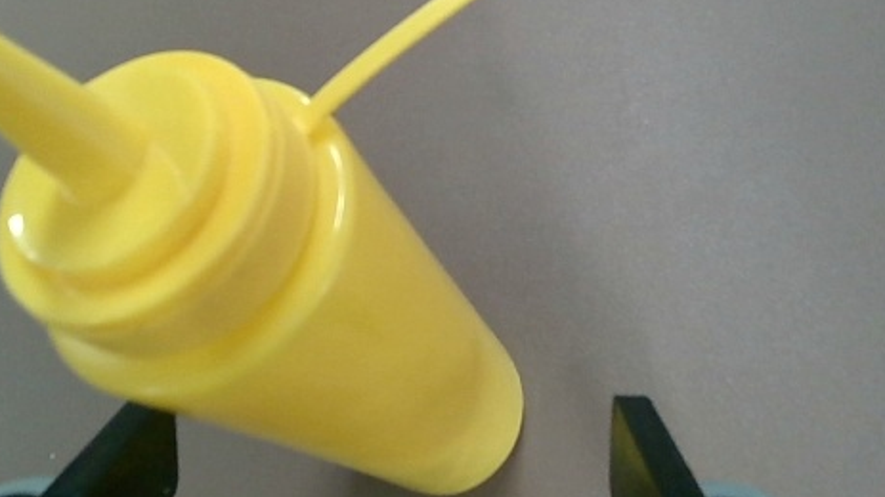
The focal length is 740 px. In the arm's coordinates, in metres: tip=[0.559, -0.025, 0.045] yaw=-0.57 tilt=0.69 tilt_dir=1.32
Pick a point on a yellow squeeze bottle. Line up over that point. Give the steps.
Yellow squeeze bottle: pixel (201, 239)
Where the gripper would land: (401, 411)
Offset right in the image ≈ 0.009 m, after correcting for the viewing angle (in raw pixels, the point is left of the landing spot)
Offset up in the image ≈ 0.000 m
Image right, in the arm's axes = (cos(yaw), sin(yaw)) = (cos(-0.57), sin(-0.57)) = (0.842, -0.540)
Image up, in the arm's axes = (-sin(yaw), cos(yaw)) = (0.540, 0.842)
Move = offset right × image right + offset up × image up = 0.009 × (0.842, -0.540) + 0.000 × (0.540, 0.842) = (0.008, -0.005) m
New position = tip + move = (0.559, -0.025) + (0.008, -0.005) = (0.567, -0.030) m
Length of the move = √(0.008² + (-0.005)²) = 0.009 m
Lined up already (within 0.02 m)? 0.009 < 0.02, so yes
